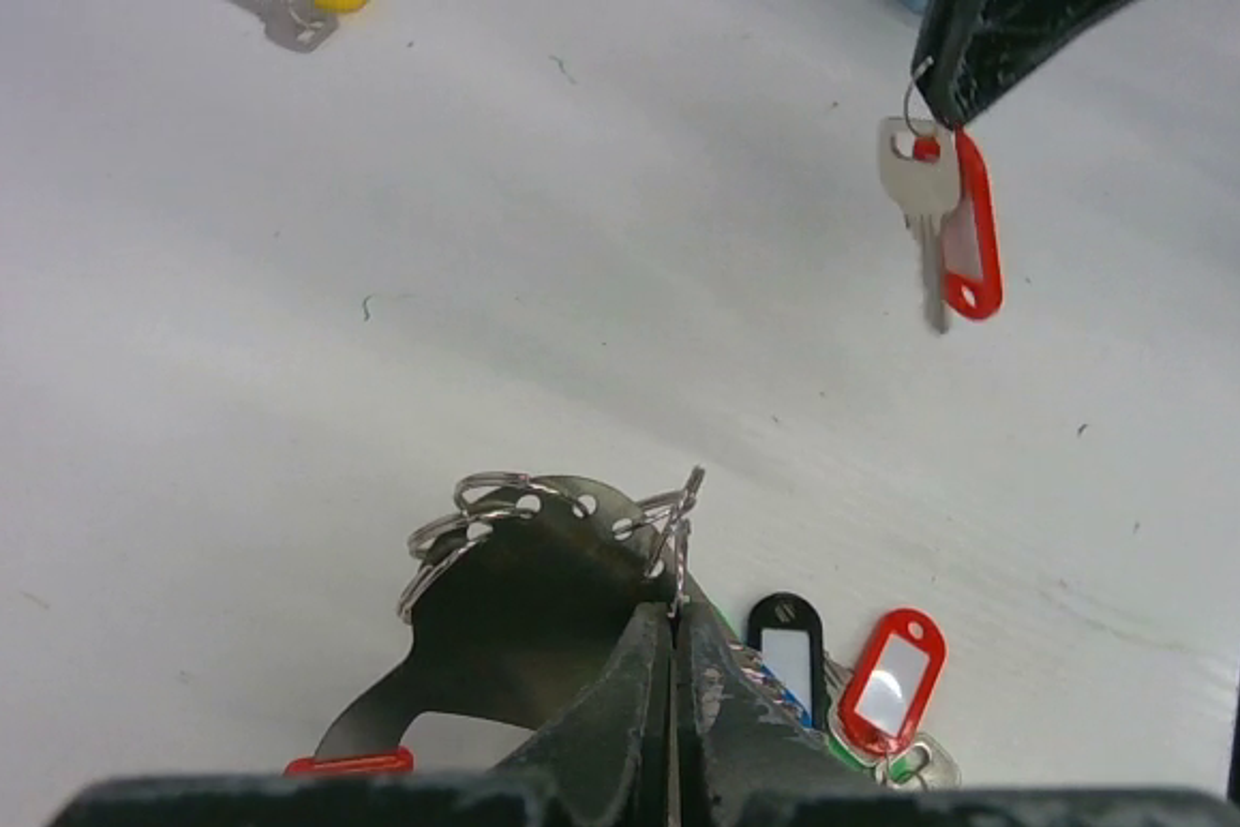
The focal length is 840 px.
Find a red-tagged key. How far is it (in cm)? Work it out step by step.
Location: (885, 697)
Endpoints: (858, 664), (929, 699)
Size in pixels = √((929 - 858)² + (699 - 664)²) = 79 px
Real size ≈ 2.3 cm
Distance from the camera = focal length · real size / size in pixels = 840 · 2.3 / 79 = 24.5 cm
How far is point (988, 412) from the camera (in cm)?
29.4
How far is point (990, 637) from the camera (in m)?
0.258
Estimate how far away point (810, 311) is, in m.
0.298
